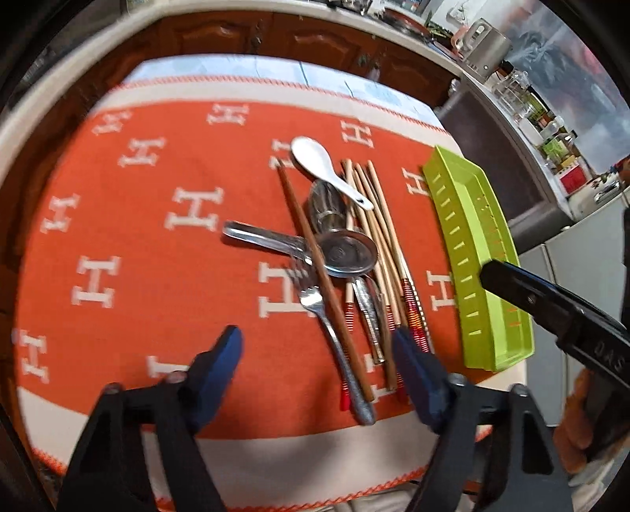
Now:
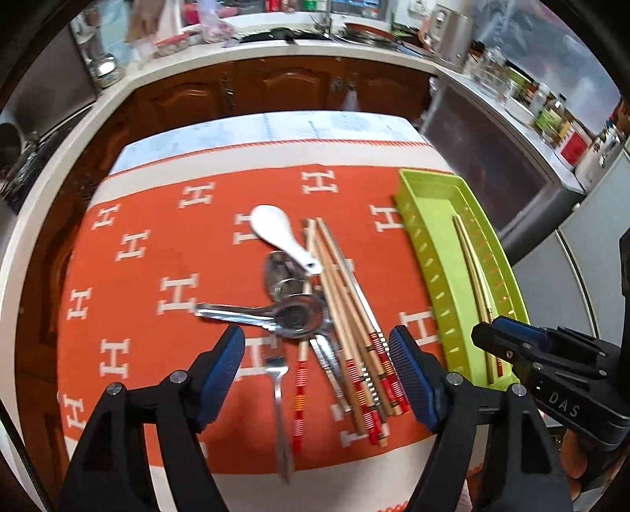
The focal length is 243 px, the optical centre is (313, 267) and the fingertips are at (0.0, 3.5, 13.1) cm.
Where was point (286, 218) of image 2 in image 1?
[327, 155]
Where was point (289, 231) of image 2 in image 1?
[331, 167]
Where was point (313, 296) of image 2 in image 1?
[361, 234]
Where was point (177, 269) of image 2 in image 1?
[198, 181]
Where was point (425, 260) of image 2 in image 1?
[451, 228]
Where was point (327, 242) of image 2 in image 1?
[366, 188]
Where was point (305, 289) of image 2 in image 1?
[349, 225]
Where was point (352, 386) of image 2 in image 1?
[389, 334]
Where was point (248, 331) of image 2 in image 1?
[280, 261]
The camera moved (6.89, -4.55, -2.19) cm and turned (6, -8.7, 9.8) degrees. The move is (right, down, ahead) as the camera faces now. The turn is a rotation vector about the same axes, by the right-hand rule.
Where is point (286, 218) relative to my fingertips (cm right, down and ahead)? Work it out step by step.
Match in image 1: (327, 155)
Lens distortion: small
With the camera's turn undone = (327, 155) rotated by (-6, 8.7, -9.8) degrees = (346, 179)
Shift in x = 346 - 286 = 60 px
Pixels from centre = 346 - 313 = 33 px
Depth = (focal length · move right - pixels from centre · move ahead) / shift = (243 · 6.89 - 33 · (-2.19)) / 60 = (1674.27 - (-72.27)) / 60 = 1746.54 / 60 = 29.1 cm
Right of the camera ≈ -3.4 cm
Down from the camera ≈ -5.9 cm
From the fingertips = (right, down, depth) - fingertips = (-3.4, -5.9, 29.1) - (0.0, 3.5, 13.1) = (-3.4, -9.4, 16.0) cm
Is that point where the fingertips would close? no
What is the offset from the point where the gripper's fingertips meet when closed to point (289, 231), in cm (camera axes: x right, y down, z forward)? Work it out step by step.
Match in image 1: (331, 167)
Lens distortion: small
With the camera's turn undone = (331, 167) rotated by (-6, 8.7, -9.8) degrees = (352, 189)
Shift in x = 352 - 289 = 63 px
Pixels from centre = 352 - 313 = 39 px
Depth = (focal length · move right - pixels from centre · move ahead) / shift = (243 · 6.89 - 39 · (-2.19)) / 63 = (1674.27 - (-85.41)) / 63 = 1759.68 / 63 = 27.9 cm
Right of the camera = (x - centre x) · depth / focal length = (289 - 313) · 27.9 / 243 = -2.8 cm
Down from the camera = (y - centre y) · depth / focal length = (231 - 267) · 27.9 / 243 = -4.1 cm
From the fingertips = (right, down, depth) - fingertips = (-2.8, -4.1, 27.9) - (0.0, 3.5, 13.1) = (-2.8, -7.6, 14.8) cm
Is that point where the fingertips would close? no
